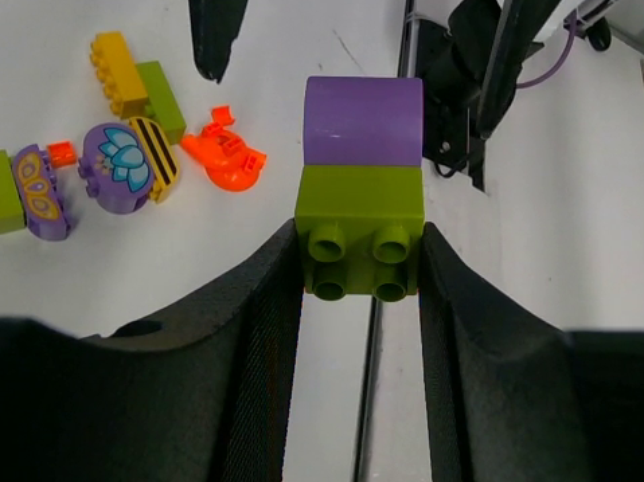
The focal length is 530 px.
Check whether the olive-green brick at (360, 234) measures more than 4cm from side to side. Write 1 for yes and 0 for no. 0
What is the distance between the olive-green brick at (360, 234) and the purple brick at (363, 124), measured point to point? roughly 2.9cm
